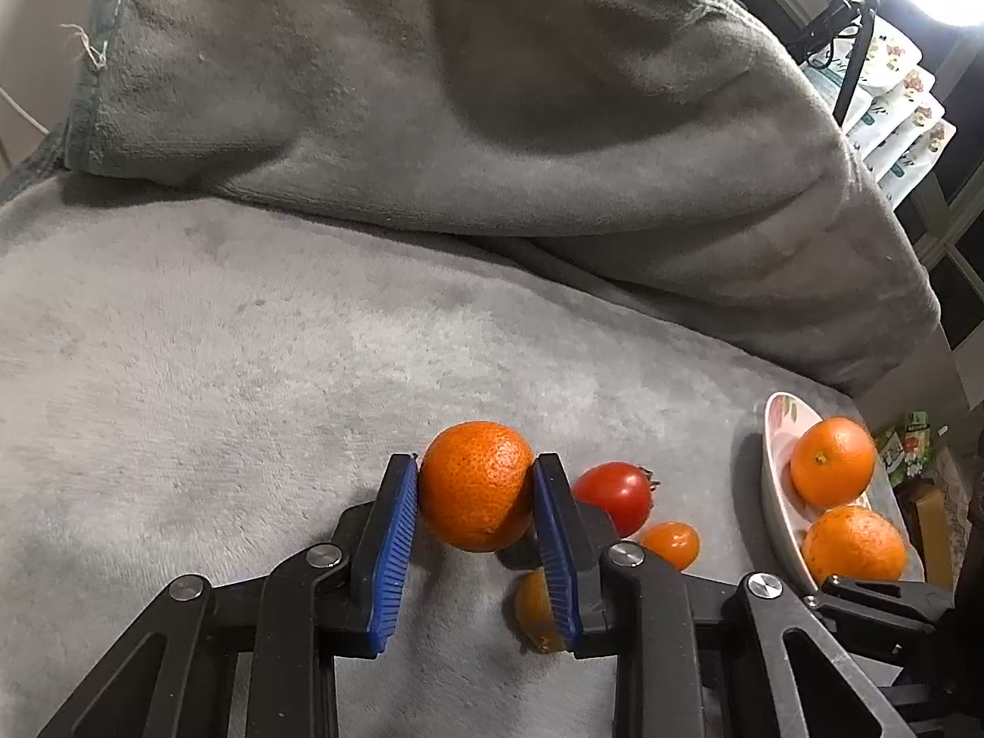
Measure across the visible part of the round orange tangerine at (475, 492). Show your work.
Physical size ≈ 3.6 cm
Edges: (473, 553), (478, 421)
Size in pixels = √((478 - 473)² + (553 - 421)²) = 132 px
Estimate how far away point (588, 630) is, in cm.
6.7
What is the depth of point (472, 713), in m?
0.108
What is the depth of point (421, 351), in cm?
18.8
